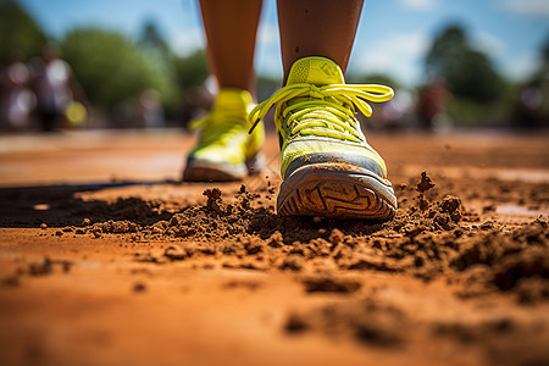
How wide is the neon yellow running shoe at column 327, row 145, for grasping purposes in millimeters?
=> 110
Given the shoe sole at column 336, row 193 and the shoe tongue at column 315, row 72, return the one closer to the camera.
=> shoe sole
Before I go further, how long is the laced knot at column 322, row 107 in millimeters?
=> 136
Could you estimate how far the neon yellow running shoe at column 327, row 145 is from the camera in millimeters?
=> 572
